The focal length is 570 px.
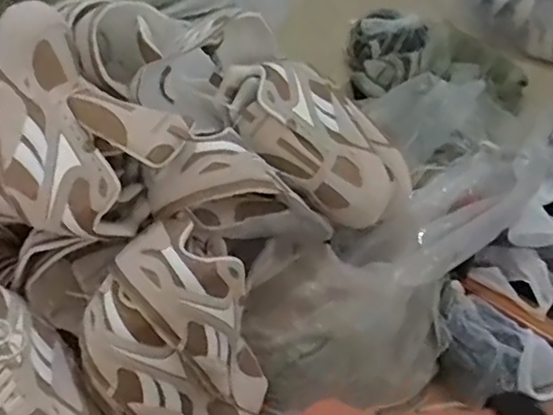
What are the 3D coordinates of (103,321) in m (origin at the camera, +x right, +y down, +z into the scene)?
(-0.178, 0.117, 0.590)

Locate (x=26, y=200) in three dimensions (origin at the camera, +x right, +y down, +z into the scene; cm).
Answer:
(-25.5, -0.8, 58.7)

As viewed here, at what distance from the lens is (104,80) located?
2.287ft

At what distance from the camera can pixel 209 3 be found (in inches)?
56.25

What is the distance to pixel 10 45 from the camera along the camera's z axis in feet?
1.935

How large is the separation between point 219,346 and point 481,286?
1.318 feet

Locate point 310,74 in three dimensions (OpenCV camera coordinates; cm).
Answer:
(4.4, -17.5, 74.1)

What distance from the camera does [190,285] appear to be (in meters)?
0.582

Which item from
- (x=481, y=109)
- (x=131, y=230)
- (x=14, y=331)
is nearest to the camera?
(x=14, y=331)

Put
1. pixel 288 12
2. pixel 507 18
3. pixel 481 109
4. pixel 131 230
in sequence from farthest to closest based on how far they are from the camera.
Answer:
pixel 288 12, pixel 507 18, pixel 481 109, pixel 131 230

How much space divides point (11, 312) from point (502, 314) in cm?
60.7

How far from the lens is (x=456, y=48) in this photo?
4.389ft

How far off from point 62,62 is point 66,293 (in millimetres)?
279

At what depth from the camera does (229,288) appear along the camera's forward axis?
2.022ft

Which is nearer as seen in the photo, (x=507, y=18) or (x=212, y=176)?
(x=212, y=176)

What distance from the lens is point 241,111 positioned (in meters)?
0.742

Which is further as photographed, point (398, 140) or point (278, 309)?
point (398, 140)

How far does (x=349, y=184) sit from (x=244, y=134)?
0.151 meters

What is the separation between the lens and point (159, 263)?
583mm

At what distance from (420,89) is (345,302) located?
1.416 feet

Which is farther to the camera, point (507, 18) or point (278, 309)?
point (507, 18)

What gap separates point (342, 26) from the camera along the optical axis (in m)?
1.649

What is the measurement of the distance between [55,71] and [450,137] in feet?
2.177
